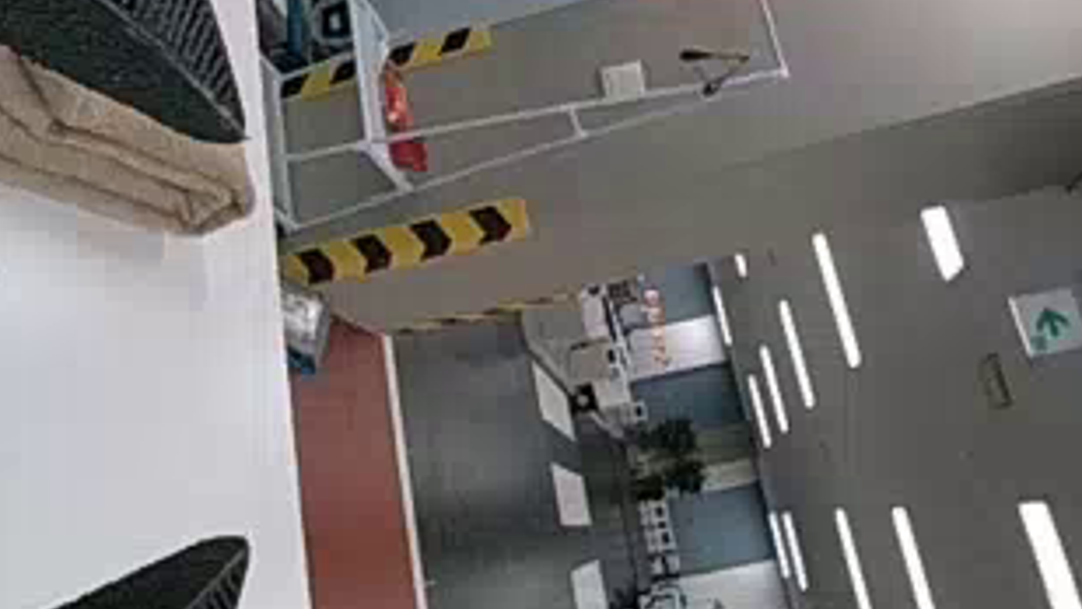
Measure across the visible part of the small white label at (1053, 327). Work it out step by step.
Actual span: about 23.4 cm
Edge pixels: (1046, 291), (1058, 353)
Span in the image = sqrt((1058 - 1046)^2 + (353 - 291)^2) = 63 px
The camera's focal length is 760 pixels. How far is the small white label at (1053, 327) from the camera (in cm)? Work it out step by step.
Distance from the camera = focal length * actual span / span in the image = 760 * 23.4 / 63 = 282.3 cm
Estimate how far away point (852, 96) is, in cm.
215.2
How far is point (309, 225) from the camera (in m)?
2.37
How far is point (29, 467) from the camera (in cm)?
32.9
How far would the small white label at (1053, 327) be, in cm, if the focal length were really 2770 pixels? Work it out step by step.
Distance from the camera = focal length * actual span / span in the image = 2770 * 23.4 / 63 = 1028.9 cm
